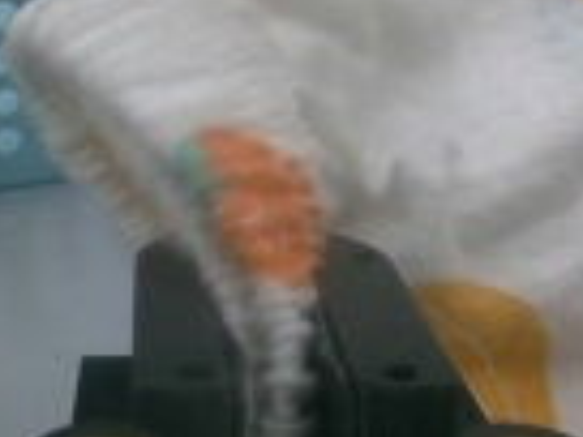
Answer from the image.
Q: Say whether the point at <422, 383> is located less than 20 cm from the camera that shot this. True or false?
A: True.
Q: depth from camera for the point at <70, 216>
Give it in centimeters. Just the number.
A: 29.8
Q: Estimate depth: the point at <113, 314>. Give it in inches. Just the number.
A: 10.7
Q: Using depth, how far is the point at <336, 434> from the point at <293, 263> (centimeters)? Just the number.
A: 1.9
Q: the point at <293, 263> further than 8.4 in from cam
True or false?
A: False.
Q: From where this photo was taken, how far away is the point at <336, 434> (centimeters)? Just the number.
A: 8.1
